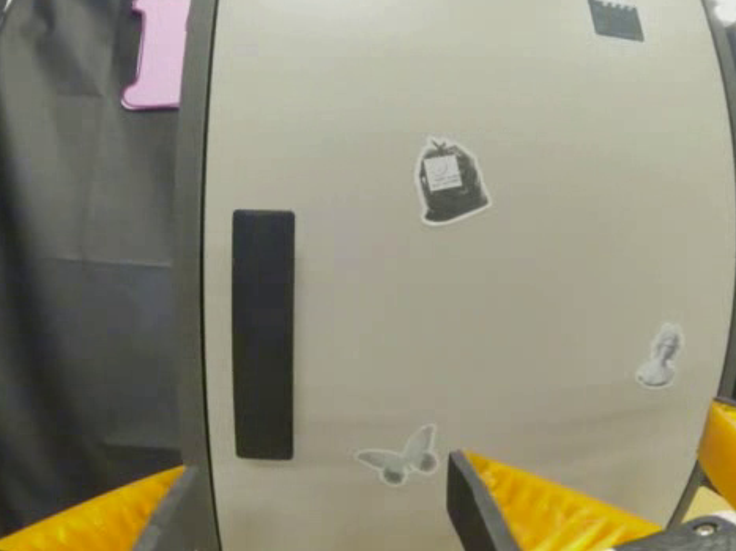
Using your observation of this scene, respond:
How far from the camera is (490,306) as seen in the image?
0.930 ft

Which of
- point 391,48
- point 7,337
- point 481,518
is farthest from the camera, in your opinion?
point 7,337

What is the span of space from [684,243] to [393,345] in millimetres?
208

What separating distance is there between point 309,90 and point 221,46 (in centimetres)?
6.1

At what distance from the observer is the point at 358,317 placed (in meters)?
0.277

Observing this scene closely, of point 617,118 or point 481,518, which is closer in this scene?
point 481,518

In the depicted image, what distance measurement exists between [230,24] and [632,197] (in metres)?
0.274

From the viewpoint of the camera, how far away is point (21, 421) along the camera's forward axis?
0.802 meters

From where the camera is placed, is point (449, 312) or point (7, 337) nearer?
point (449, 312)

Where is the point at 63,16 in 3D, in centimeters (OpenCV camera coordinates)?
(-70.0, -66.6, 86.3)

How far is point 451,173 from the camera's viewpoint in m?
0.272

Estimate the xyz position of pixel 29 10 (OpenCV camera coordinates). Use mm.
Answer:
(-810, -703, 847)

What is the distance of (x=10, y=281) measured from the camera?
804 millimetres

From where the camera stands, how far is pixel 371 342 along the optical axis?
279 mm

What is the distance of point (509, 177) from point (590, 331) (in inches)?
4.69

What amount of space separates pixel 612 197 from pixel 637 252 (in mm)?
43

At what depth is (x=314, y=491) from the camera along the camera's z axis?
29.0 cm

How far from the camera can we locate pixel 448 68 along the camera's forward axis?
0.265 metres

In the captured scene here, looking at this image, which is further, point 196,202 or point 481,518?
point 196,202

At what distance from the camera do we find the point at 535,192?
0.278 metres

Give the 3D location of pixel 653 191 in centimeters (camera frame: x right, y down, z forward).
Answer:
(18.6, -5.3, 28.5)

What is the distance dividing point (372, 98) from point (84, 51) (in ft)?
3.211

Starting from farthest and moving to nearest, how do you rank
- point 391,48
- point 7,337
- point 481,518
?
point 7,337 → point 391,48 → point 481,518
